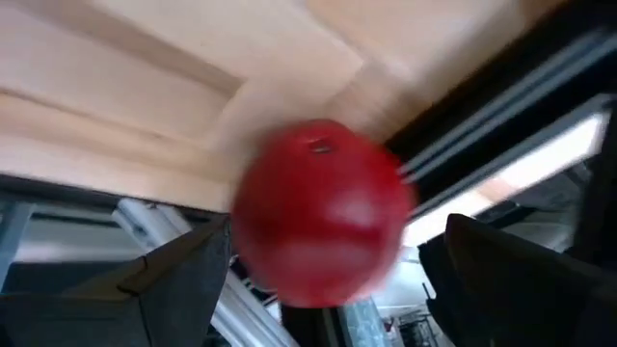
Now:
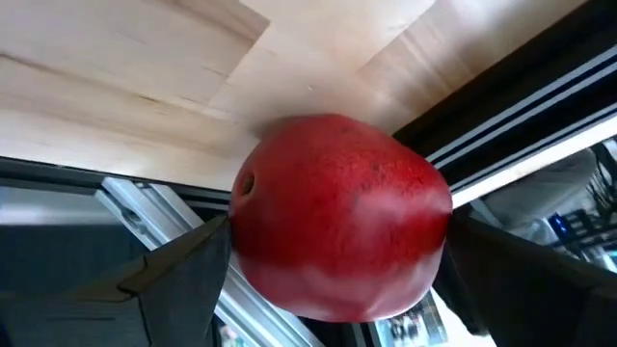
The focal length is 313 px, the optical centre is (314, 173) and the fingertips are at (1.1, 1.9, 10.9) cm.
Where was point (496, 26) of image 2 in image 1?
[422, 79]
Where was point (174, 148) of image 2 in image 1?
[176, 173]
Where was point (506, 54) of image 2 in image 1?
[438, 98]
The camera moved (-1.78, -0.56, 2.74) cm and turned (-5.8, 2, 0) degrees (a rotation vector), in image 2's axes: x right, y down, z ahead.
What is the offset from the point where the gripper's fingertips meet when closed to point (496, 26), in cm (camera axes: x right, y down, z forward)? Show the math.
Match in image 1: (422, 79)
Lens distortion: small
Without the rotation = (422, 79) rotated by (5.8, -2, 0) degrees = (414, 45)
Parallax in x = 414 − 496 = -82 px
Pixels from centre = 414 − 314 = 100 px
Depth = (focal length × move right − pixels from centre × move ahead) ÷ parallax = (313 × (-1.78) − 100 × 2.74) ÷ (-82) = (-557.14 − 274) ÷ (-82) = -831.14 ÷ (-82) = 10.1 cm
Right of the camera = (x − centre x) × depth ÷ focal length = (496 − 314) × 10.1 ÷ 313 = 5.9 cm
Down from the camera = (y − centre y) × depth ÷ focal length = (26 − 173) × 10.1 ÷ 313 = -4.7 cm
Offset = (right, down, depth) − fingertips = (5.9, -4.7, 10.1) − (1.1, 1.9, 10.9) = (4.8, -6.6, -0.8) cm
Between the fingers? no
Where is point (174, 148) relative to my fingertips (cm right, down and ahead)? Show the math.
Match in image 1: (176, 173)
Lens distortion: small
Without the rotation = (176, 173) rotated by (5.8, -2, 0) degrees = (162, 141)
Parallax in x = 162 − 174 = -12 px
Pixels from centre = 162 − 314 = -152 px
Depth = (focal length × move right − pixels from centre × move ahead) ÷ parallax = (313 × (-1.78) − (-152) × 2.74) ÷ (-12) = (-557.14 − (-416.48)) ÷ (-12) = -140.66 ÷ (-12) = 11.7 cm
Right of the camera = (x − centre x) × depth ÷ focal length = (174 − 314) × 11.7 ÷ 313 = -5.2 cm
Down from the camera = (y − centre y) × depth ÷ focal length = (148 − 173) × 11.7 ÷ 313 = -0.9 cm
Offset = (right, down, depth) − fingertips = (-5.2, -0.9, 11.7) − (1.1, 1.9, 10.9) = (-6.3, -2.8, 0.8) cm
Between the fingers? no
